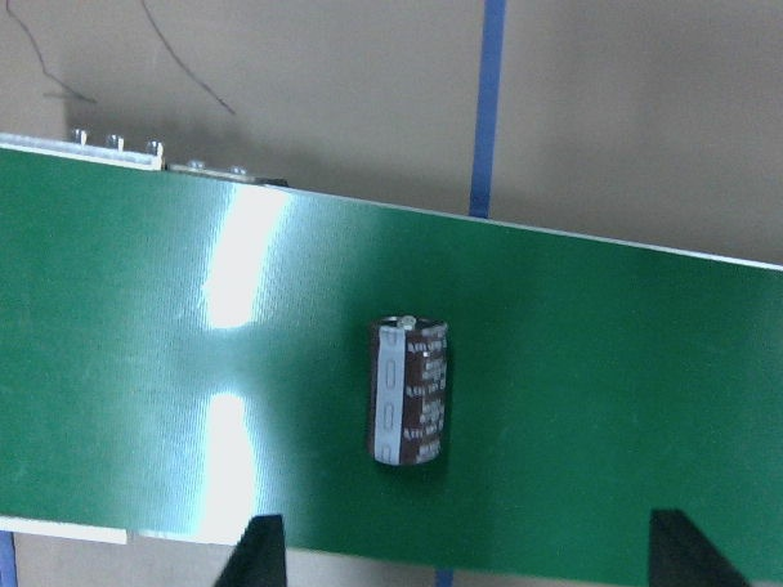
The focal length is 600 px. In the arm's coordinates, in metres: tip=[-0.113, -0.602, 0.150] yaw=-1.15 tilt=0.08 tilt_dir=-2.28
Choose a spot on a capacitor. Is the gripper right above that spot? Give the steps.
Capacitor: pixel (407, 402)
Going straight down, the gripper lands at: (440, 422)
Gap right in the image ≈ -0.013 m
Gap up in the image ≈ 0.011 m
Image right, in the arm's axes = (cos(yaw), sin(yaw)) = (cos(-1.15), sin(-1.15)) = (0.408, -0.913)
Image up, in the arm's axes = (-sin(yaw), cos(yaw)) = (0.913, 0.408)
Move = gap right * image right + gap up * image up = -0.013 * (0.408, -0.913) + 0.011 * (0.913, 0.408) = (0.005, 0.016) m
Target = tip + move = (-0.113, -0.602) + (0.005, 0.016) = (-0.108, -0.586) m
Distance to move = sqrt(0.005^2 + 0.016^2) = 0.017 m
Lined up (within 0.02 m)? 0.017 < 0.02, so yes
